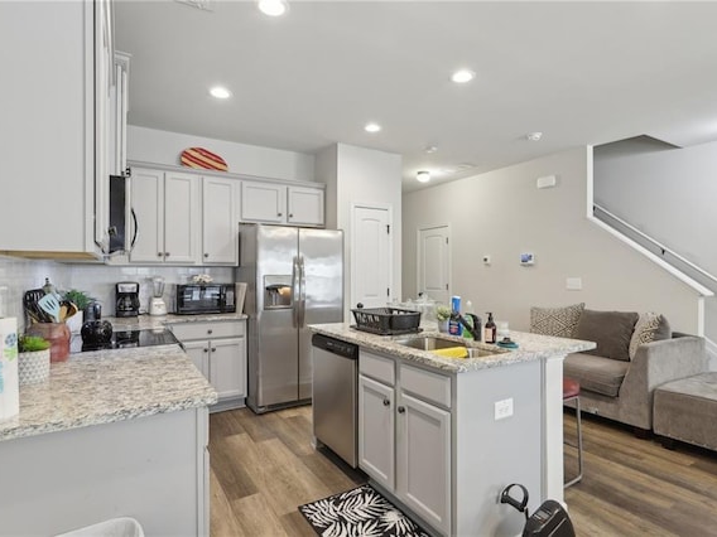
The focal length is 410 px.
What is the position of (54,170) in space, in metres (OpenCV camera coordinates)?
(-0.82, -0.27, 1.14)

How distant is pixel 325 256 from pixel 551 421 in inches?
105

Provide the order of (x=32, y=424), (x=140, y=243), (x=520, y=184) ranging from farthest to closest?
(x=520, y=184), (x=140, y=243), (x=32, y=424)

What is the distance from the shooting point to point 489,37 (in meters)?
2.42

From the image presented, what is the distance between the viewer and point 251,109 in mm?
3544

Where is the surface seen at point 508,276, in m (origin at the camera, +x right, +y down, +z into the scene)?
(1.97, 0.11, 5.39)

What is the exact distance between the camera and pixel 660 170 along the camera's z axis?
4.79m

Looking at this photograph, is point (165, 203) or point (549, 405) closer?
point (549, 405)

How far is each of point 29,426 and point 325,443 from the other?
2.14 metres

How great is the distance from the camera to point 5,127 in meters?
1.09

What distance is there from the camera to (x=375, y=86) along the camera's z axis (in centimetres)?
308

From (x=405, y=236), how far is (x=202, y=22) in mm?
5347

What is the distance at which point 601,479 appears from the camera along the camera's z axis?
2.58 metres

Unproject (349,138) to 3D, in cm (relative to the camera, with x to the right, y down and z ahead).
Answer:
(-10, -136, 429)

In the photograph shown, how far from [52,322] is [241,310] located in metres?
2.28

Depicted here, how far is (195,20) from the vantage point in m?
2.30

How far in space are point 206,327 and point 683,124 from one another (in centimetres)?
486

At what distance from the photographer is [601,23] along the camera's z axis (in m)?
2.26

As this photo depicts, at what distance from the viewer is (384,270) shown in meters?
4.82

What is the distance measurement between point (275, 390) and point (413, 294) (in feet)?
12.1

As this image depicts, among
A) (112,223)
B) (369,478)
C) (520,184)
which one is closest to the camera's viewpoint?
(112,223)

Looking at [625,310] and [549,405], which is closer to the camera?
[549,405]

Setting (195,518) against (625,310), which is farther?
(625,310)
